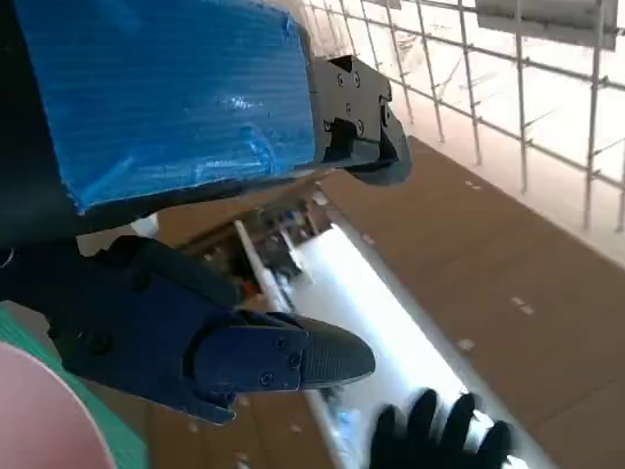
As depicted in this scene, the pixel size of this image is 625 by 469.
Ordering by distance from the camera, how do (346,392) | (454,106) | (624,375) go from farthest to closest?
1. (454,106)
2. (346,392)
3. (624,375)

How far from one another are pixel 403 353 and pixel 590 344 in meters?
0.920

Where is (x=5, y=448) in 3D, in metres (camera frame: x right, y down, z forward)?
(-0.215, 0.150, 0.311)

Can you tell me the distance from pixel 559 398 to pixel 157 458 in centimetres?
173.9

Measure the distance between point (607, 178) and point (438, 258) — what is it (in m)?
1.120

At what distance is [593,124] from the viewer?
254.6 centimetres

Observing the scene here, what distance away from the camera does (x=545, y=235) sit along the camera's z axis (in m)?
2.408

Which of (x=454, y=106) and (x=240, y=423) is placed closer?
(x=240, y=423)

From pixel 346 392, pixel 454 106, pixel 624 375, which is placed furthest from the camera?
pixel 454 106

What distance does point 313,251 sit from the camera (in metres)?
3.339

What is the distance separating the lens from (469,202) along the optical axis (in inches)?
111.73

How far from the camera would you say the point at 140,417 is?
2.093 metres

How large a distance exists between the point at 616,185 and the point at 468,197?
0.833 metres

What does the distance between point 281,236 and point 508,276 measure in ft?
5.479

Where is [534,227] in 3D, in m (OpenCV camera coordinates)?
(1.242, -0.038, 2.475)

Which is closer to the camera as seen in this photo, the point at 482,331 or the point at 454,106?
the point at 482,331

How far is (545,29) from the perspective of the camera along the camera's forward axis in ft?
8.348

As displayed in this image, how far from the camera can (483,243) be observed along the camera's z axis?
253.9 cm

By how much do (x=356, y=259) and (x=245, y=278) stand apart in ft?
2.517

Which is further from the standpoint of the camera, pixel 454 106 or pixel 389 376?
pixel 454 106

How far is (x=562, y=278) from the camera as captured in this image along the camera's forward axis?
216.8 centimetres

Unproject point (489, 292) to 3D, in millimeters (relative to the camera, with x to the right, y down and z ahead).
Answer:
(906, 300, 2271)

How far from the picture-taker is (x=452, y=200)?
2.919 meters
